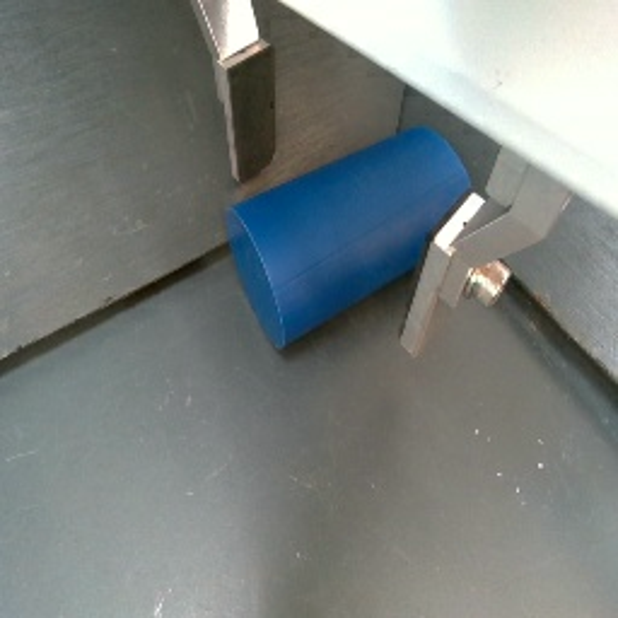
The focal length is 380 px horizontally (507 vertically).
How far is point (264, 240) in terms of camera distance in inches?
5.45

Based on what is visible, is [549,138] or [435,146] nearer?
[549,138]

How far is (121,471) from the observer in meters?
0.132

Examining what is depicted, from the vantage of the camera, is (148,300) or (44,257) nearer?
(44,257)

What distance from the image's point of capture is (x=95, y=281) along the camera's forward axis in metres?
0.152

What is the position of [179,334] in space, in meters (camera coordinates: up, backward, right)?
(-0.007, -0.160, -0.052)

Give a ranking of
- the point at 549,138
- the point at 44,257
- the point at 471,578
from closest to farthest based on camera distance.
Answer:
the point at 549,138
the point at 471,578
the point at 44,257

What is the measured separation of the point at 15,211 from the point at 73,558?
9.5 cm

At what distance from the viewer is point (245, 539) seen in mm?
125

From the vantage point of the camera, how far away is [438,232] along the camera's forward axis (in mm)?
108

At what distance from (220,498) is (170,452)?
0.023m

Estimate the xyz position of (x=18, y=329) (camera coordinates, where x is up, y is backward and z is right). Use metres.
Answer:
(-0.005, -0.143, -0.108)

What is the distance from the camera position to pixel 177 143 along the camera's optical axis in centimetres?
16.1

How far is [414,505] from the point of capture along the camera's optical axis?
5.23 inches

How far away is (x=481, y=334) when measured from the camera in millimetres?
169

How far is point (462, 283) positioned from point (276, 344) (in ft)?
0.239

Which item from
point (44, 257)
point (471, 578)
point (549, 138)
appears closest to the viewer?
point (549, 138)

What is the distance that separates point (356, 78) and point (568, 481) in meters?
0.166

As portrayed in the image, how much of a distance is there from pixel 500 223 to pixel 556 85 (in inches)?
1.40

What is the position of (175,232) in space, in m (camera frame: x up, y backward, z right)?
(0.026, -0.164, -0.055)

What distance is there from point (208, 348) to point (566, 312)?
151 mm

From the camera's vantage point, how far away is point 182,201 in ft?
0.539

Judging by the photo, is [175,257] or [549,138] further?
[175,257]
